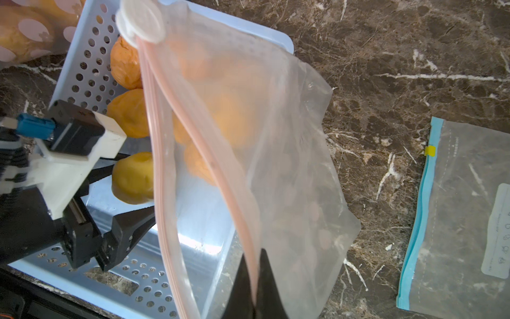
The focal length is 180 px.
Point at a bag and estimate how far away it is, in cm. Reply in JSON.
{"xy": [454, 278], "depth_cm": 26.0}
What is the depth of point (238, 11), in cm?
29.1
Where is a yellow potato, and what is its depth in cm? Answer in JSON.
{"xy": [133, 170], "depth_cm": 23.1}
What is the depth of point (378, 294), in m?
0.265
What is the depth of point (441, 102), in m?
0.271
